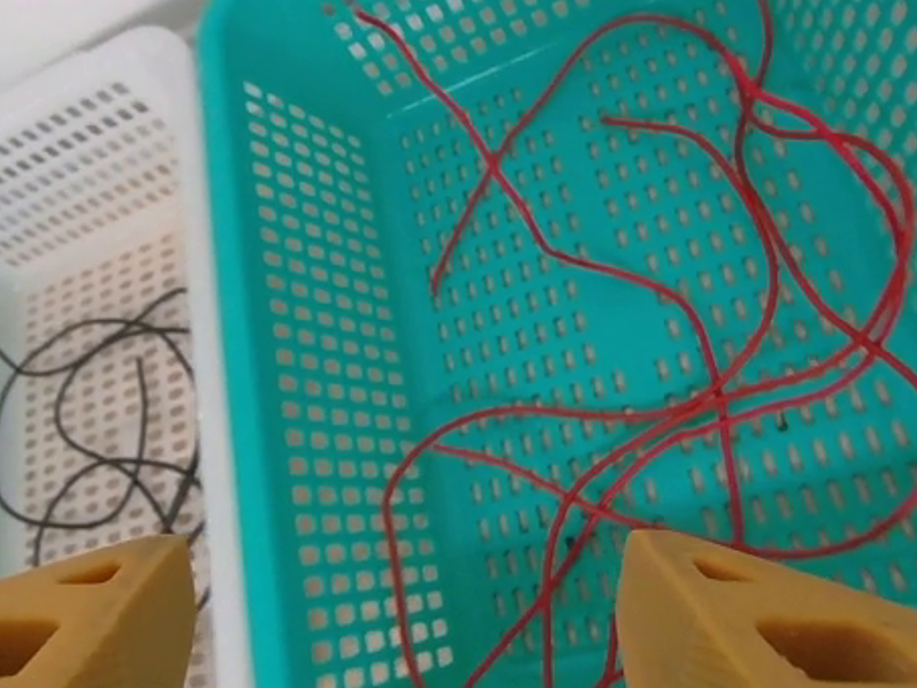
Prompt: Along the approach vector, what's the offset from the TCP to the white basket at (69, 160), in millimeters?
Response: About 348 millimeters, forward only.

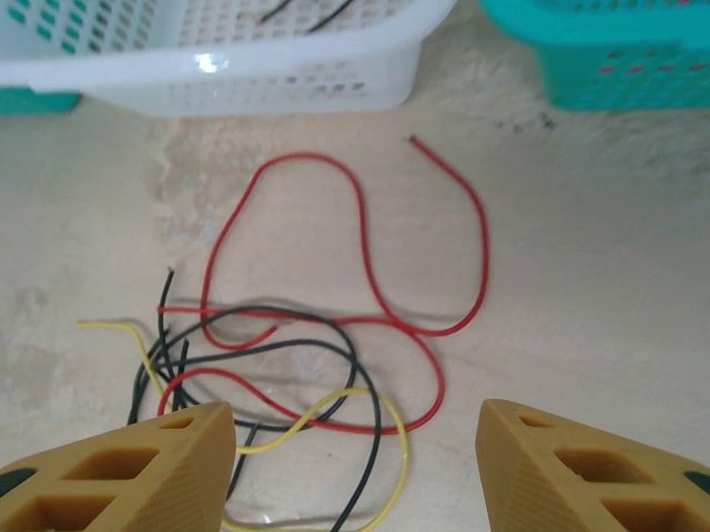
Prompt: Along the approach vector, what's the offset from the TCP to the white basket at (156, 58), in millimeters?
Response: About 138 millimeters, forward only.

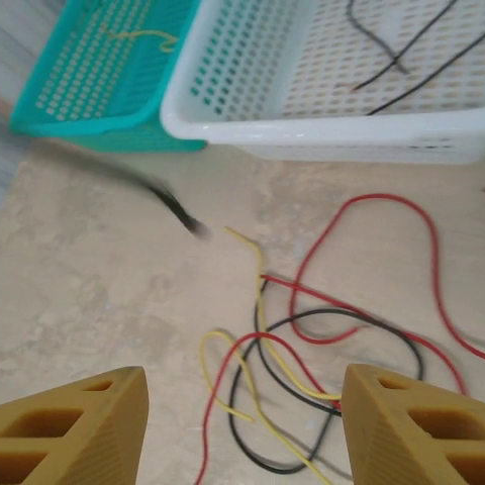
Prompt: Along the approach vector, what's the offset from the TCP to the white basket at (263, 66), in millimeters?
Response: About 353 millimeters, forward only.

